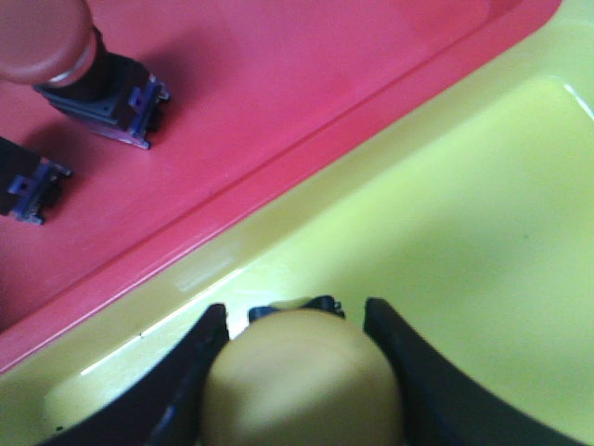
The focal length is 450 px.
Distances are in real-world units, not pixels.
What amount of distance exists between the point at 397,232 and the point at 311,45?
0.10m

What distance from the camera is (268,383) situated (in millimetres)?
84

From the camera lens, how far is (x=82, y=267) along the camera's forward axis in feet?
0.70

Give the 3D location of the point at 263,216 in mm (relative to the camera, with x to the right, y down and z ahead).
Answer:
(-16, 1, 190)

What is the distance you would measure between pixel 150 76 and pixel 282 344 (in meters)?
0.16

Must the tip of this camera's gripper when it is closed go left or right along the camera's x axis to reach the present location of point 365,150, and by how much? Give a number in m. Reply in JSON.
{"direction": "right", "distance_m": 0.027}

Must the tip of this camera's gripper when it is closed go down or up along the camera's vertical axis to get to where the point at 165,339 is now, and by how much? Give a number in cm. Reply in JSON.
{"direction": "down", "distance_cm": 2.5}

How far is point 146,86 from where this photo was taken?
0.20 m

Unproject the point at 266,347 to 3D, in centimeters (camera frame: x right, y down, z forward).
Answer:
(-0.6, 2.6, 8.7)

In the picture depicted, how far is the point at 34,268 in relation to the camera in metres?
0.22

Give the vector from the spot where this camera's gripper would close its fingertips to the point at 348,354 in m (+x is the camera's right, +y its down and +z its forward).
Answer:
(0.008, -0.005, -0.032)

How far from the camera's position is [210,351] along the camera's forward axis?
0.09 metres

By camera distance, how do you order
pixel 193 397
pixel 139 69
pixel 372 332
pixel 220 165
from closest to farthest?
pixel 193 397
pixel 372 332
pixel 139 69
pixel 220 165

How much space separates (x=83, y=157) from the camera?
22.6cm

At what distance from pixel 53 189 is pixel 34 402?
3.75 inches

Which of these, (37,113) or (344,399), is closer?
(344,399)

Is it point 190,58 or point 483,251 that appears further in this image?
point 190,58

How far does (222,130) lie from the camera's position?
0.733ft

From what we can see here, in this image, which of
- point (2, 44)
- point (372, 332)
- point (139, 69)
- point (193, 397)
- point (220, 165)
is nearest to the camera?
point (193, 397)

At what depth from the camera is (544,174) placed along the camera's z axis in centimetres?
20.8

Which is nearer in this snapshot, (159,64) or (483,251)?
(483,251)

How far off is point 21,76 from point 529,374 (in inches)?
8.83

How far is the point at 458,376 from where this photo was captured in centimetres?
7.9

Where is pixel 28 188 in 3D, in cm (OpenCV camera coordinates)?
(-11.9, -1.1, 20.1)

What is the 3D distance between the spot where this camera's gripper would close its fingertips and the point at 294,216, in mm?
92

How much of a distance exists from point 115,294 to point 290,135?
0.345 ft
